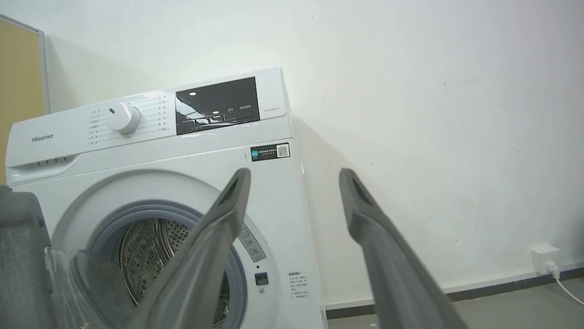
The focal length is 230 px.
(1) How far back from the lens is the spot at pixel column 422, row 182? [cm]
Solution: 83.2 cm
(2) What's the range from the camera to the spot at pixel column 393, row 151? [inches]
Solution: 32.7 in
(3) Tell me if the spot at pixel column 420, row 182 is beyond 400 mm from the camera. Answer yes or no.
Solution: yes
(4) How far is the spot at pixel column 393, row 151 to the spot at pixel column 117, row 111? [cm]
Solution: 82.3 cm
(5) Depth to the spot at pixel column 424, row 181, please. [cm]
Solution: 83.1 cm
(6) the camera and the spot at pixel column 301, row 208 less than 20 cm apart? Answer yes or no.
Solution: no
